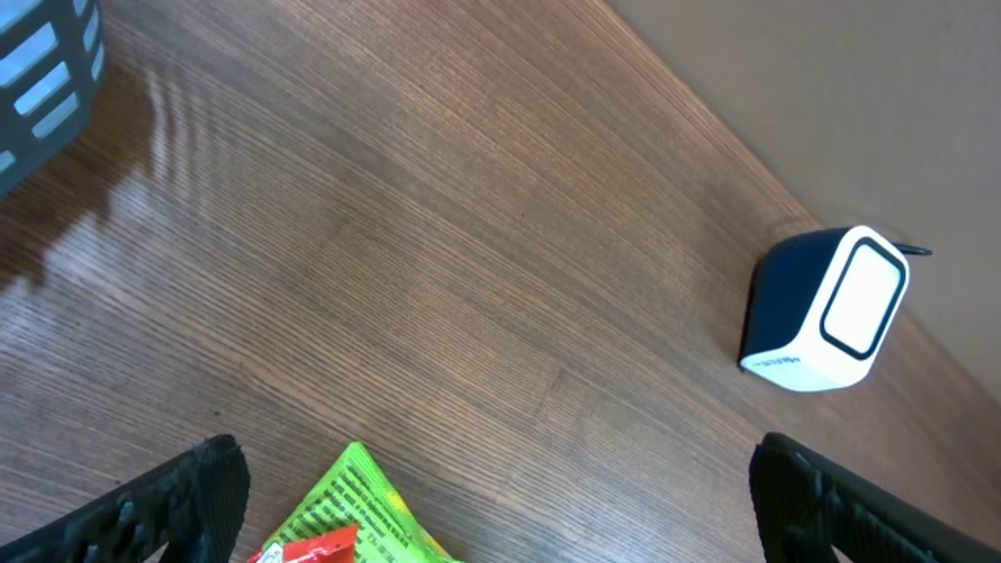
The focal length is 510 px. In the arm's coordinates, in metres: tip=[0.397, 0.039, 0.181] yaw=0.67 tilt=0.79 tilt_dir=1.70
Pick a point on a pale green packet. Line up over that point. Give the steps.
Pale green packet: at (352, 498)
Spot straight below the gripper: (328, 412)
Error right in the image ≈ 0.008 m
Error up in the image ≈ -0.037 m
Image right, in the arm's axes = (cos(yaw), sin(yaw)) = (cos(0.67), sin(0.67)) = (0.784, 0.621)
Image up, in the arm's axes = (-sin(yaw), cos(yaw)) = (-0.621, 0.784)
Move = error right × image right + error up × image up = 0.008 × (0.784, 0.621) + (-0.037) × (-0.621, 0.784) = (0.029, -0.024) m
Goal = tip + move = (0.397, 0.039) + (0.029, -0.024) = (0.426, 0.015) m
Length of the move = √(0.029² + (-0.024)²) = 0.038 m
Lined up before moving (within 0.02 m)? 0.038 ≥ 0.02, so no
